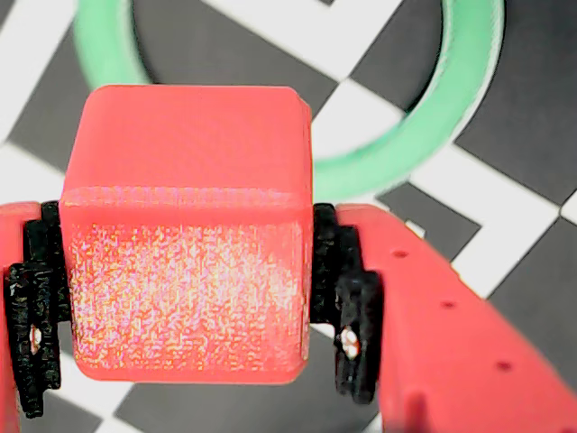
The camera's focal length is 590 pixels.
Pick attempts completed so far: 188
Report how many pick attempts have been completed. 188 pick attempts
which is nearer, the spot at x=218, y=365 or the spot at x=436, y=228 the spot at x=218, y=365
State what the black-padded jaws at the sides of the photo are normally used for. They are used to grasp and hold objects.
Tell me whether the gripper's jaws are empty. No, they aren't.
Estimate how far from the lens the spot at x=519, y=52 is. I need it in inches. around 9.7 inches
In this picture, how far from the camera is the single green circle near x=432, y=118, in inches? around 10.3 inches
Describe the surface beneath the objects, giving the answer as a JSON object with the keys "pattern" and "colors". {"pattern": "geometric, with squares and angular shapes", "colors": ["dark grey", "white"]}
